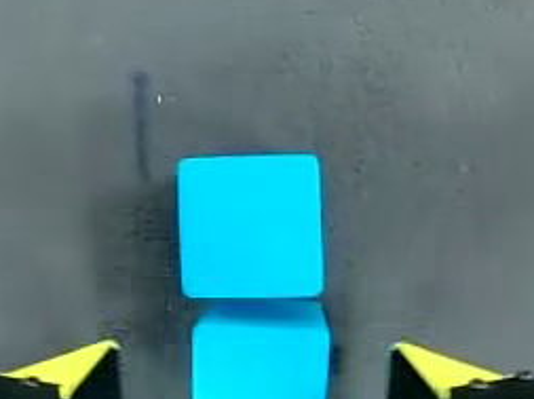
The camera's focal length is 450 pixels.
The width of the blue cube near (x=254, y=243) is 1.2 in.
From the viewpoint of this photo, the blue cube near (x=254, y=243) is 3.6 in away.
